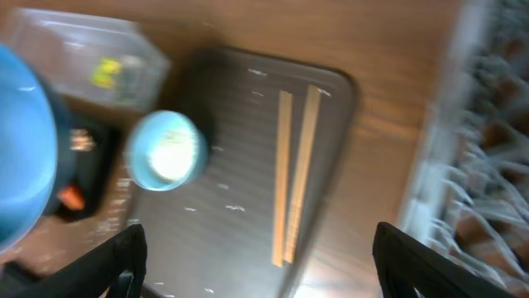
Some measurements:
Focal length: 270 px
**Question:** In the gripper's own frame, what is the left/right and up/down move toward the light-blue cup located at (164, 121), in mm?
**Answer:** Left 160 millimetres, then down 69 millimetres

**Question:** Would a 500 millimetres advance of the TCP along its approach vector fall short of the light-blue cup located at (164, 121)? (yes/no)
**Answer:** No

